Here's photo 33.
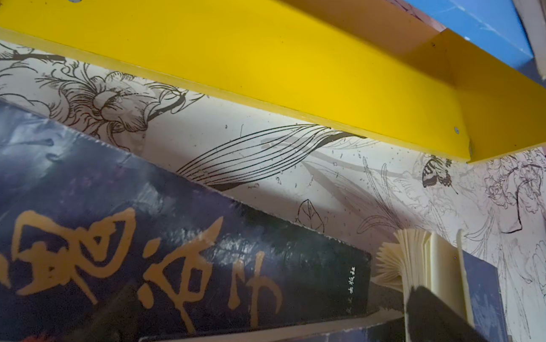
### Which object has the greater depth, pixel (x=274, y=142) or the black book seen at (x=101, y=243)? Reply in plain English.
In this photo, of pixel (x=274, y=142) and the black book seen at (x=101, y=243), the more distant one is pixel (x=274, y=142).

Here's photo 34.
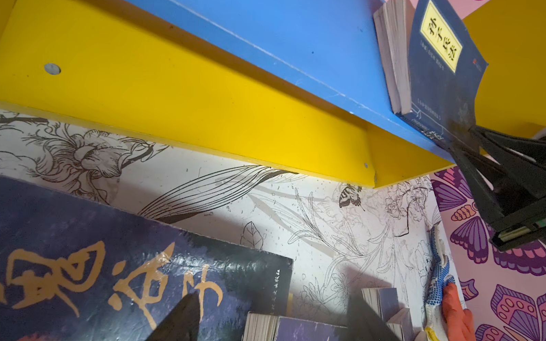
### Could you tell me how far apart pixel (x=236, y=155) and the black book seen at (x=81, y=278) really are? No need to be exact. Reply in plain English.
Going straight from pixel (x=236, y=155) to the black book seen at (x=81, y=278) covers 7 inches.

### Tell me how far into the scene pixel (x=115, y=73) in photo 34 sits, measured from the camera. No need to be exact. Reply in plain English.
Seen from the camera, pixel (x=115, y=73) in photo 34 lies at a depth of 8 inches.

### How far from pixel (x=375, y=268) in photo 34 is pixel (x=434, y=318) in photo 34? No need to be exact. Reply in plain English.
From pixel (x=434, y=318) in photo 34 to pixel (x=375, y=268) in photo 34 it is 7 inches.

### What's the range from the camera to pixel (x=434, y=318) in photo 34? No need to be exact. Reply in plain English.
Pixel (x=434, y=318) in photo 34 lies at roughly 16 inches from the camera.

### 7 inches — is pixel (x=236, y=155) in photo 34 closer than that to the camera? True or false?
false

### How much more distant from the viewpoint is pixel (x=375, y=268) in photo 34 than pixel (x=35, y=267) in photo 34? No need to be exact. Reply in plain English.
The distance from the camera to pixel (x=375, y=268) in photo 34 exceeds that to pixel (x=35, y=267) in photo 34 by 10 inches.

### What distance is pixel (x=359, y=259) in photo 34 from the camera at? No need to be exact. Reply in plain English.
The estimated depth of pixel (x=359, y=259) in photo 34 from the camera is 14 inches.

